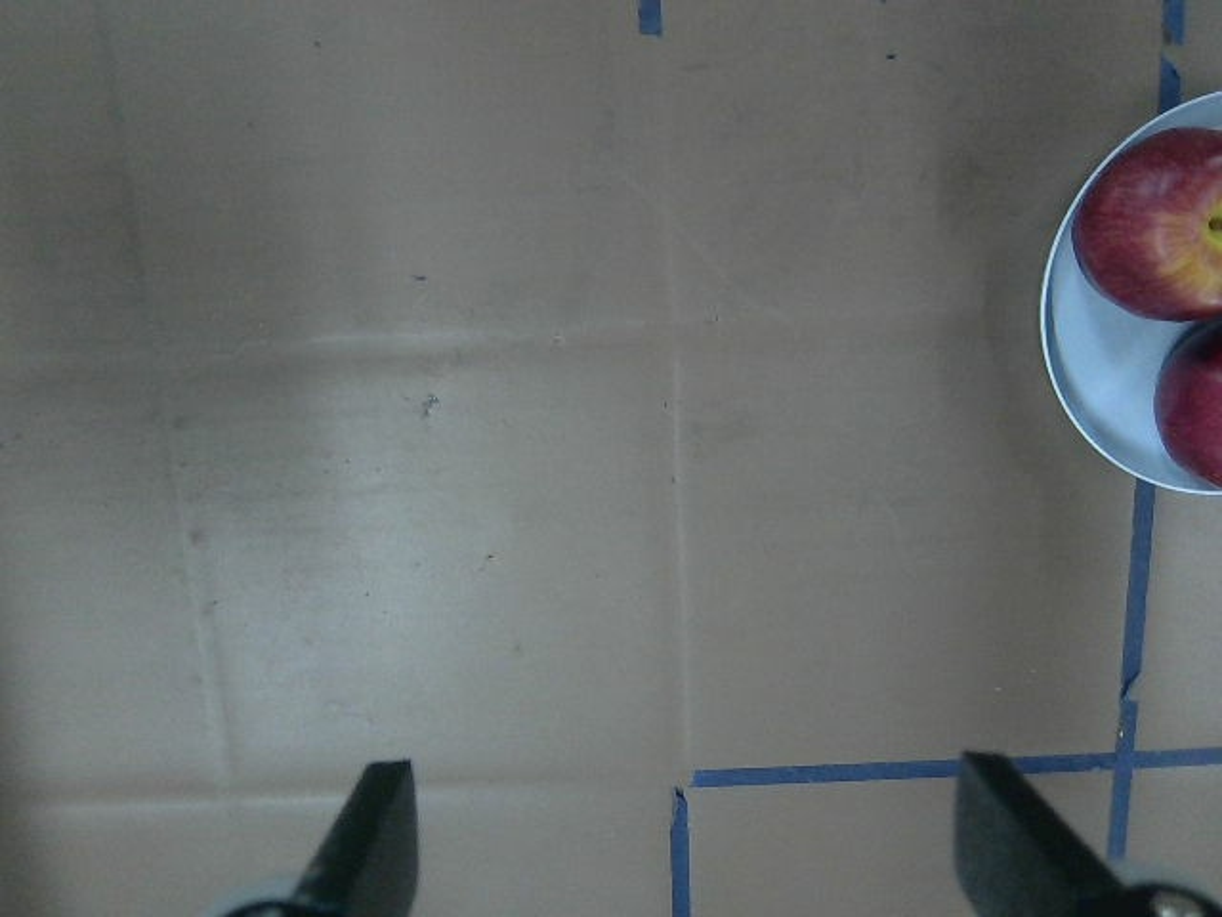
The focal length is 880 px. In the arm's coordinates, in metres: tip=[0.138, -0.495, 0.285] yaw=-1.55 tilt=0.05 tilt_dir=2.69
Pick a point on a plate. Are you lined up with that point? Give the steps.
Plate: pixel (1104, 354)
Where the gripper would land: (654, 497)
Error right in the picture ≈ 0.214 m
Error up in the picture ≈ 0.068 m
Picture right, in the arm's axes = (cos(yaw), sin(yaw)) = (cos(-1.55), sin(-1.55)) = (0.021, -1.000)
Picture up, in the arm's axes = (-sin(yaw), cos(yaw)) = (1.000, 0.021)
Move = error right × picture right + error up × picture up = 0.214 × (0.021, -1.000) + 0.068 × (1.000, 0.021) = (0.072, -0.213) m
New position = tip + move = (0.138, -0.495) + (0.072, -0.213) = (0.210, -0.708) m
Length of the move = √(0.072² + (-0.213)²) = 0.225 m
Lined up (within 0.02 m)? 0.225 ≥ 0.02, so no
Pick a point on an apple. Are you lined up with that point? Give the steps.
Apple: pixel (1148, 224)
Where the gripper would land: (654, 497)
Error right in the picture ≈ 0.195 m
Error up in the picture ≈ 0.120 m
Picture right, in the arm's axes = (cos(yaw), sin(yaw)) = (cos(-1.55), sin(-1.55)) = (0.021, -1.000)
Picture up, in the arm's axes = (-sin(yaw), cos(yaw)) = (1.000, 0.021)
Move = error right × picture right + error up × picture up = 0.195 × (0.021, -1.000) + 0.120 × (1.000, 0.021) = (0.124, -0.192) m
New position = tip + move = (0.138, -0.495) + (0.124, -0.192) = (0.262, -0.687) m
Length of the move = √(0.124² + (-0.192)²) = 0.229 m
Lined up (within 0.02 m)? 0.229 ≥ 0.02, so no
